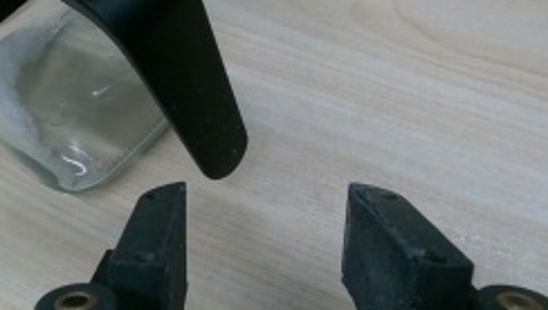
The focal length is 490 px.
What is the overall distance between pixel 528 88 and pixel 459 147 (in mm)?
29

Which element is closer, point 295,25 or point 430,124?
point 430,124

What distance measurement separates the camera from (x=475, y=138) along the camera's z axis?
148 mm

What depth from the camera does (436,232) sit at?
7.9 cm

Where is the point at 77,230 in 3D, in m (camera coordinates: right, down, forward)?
(-0.060, 0.023, 0.141)

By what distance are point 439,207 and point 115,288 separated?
0.096m

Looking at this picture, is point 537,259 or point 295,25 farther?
point 295,25

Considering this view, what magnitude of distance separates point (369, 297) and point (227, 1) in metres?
0.131

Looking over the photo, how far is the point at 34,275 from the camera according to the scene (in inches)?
5.32

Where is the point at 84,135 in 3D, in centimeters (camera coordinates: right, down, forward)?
(-6.3, -0.6, 15.8)

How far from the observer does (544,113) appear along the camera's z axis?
150mm

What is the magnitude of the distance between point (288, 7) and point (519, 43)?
0.247 feet

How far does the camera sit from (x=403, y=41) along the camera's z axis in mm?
167

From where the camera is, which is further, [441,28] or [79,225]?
[441,28]

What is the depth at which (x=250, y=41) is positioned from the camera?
173mm

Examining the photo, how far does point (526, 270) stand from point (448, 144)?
4.0 cm

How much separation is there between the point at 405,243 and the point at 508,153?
84mm

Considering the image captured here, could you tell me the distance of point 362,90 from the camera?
0.159 meters

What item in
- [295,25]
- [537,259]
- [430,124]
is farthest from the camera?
[295,25]

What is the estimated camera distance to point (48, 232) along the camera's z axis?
142 millimetres

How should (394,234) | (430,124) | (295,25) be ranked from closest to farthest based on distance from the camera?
(394,234), (430,124), (295,25)

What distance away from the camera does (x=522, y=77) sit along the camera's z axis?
157 millimetres

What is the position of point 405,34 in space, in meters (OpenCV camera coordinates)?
(0.042, -0.039, 0.169)
